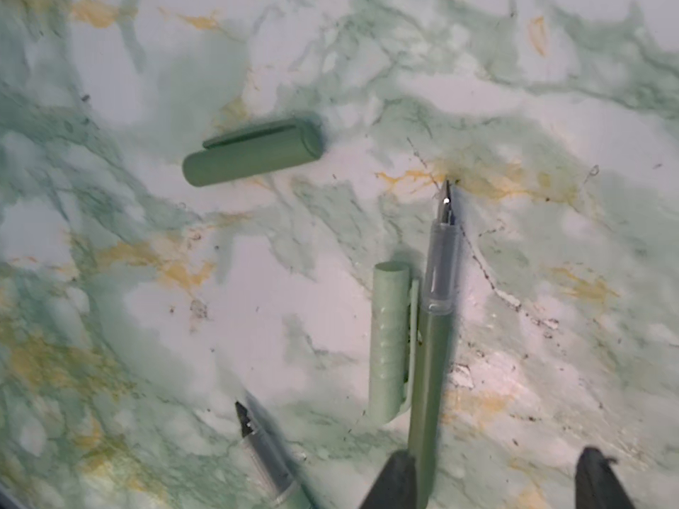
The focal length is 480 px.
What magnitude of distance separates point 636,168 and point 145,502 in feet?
0.900

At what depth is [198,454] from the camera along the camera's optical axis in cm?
26.0

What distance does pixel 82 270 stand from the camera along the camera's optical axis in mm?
275

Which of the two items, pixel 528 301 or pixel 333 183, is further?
pixel 333 183

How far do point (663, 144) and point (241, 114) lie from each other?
16.1 centimetres

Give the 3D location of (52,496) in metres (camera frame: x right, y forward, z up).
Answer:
(-0.139, 0.321, -0.115)

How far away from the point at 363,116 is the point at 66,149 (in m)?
0.153

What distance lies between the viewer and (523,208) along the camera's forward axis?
154 mm

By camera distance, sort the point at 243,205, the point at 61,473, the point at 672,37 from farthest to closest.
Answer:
the point at 61,473, the point at 243,205, the point at 672,37

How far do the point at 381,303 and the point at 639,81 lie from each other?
0.114 m

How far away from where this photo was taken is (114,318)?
27.0 centimetres

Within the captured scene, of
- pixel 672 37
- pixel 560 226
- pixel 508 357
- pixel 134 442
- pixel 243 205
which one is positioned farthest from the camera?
pixel 134 442

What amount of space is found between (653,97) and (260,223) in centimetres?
15.8

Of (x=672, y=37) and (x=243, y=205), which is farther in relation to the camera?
(x=243, y=205)

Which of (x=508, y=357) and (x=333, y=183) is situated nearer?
(x=508, y=357)

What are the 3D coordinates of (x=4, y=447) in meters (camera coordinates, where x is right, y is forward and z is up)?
(-0.166, 0.333, -0.093)

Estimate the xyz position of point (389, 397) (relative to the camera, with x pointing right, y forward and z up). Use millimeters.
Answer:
(20, 186, -50)

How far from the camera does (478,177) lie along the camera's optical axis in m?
0.160

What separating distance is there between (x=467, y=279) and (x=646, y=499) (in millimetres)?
96

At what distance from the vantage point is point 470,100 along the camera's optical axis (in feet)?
0.512

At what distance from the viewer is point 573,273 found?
0.149m

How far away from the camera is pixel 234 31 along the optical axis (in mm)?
202

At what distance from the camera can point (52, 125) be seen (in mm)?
265
